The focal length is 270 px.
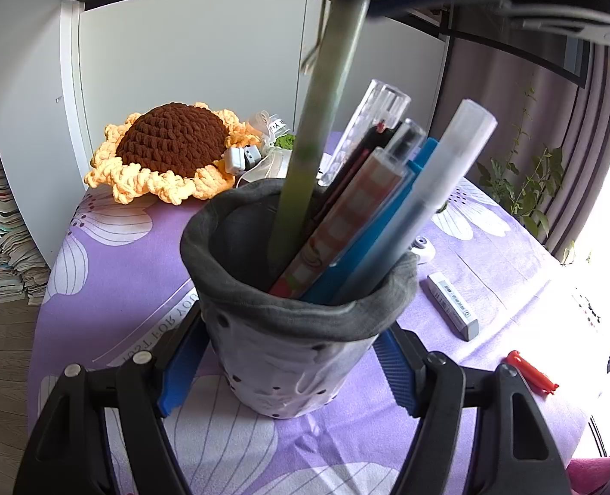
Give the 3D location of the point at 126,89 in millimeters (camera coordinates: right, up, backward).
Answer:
(-386, 342, -399)

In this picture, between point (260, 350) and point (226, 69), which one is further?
point (226, 69)

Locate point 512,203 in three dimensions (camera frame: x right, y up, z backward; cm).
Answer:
(51.9, 10.3, -50.1)

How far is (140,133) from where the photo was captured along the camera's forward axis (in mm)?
210

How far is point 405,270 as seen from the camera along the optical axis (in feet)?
0.23

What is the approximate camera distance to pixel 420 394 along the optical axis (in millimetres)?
67

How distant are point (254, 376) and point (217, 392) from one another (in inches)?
2.58

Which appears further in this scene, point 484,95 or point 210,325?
point 484,95

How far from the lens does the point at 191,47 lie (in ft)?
1.33

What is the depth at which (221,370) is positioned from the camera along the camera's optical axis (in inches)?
5.27

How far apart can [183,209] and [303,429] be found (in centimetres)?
22.0

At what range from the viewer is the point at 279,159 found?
0.21 m

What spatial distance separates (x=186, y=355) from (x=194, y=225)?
0.05 metres

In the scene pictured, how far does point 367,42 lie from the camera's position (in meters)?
0.54

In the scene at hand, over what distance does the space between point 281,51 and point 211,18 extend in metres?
0.19

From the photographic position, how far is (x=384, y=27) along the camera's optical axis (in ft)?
1.70

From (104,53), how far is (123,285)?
0.54 meters

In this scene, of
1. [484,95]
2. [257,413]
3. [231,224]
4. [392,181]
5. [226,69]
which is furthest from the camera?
[484,95]

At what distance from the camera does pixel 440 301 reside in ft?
0.62

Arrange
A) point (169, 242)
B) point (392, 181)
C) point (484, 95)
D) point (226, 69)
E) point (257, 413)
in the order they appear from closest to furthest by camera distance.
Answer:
point (392, 181) < point (257, 413) < point (169, 242) < point (226, 69) < point (484, 95)

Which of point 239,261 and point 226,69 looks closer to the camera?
point 239,261

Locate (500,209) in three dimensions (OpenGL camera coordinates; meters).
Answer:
(0.322, 0.058, -0.342)

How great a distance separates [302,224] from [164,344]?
66 millimetres
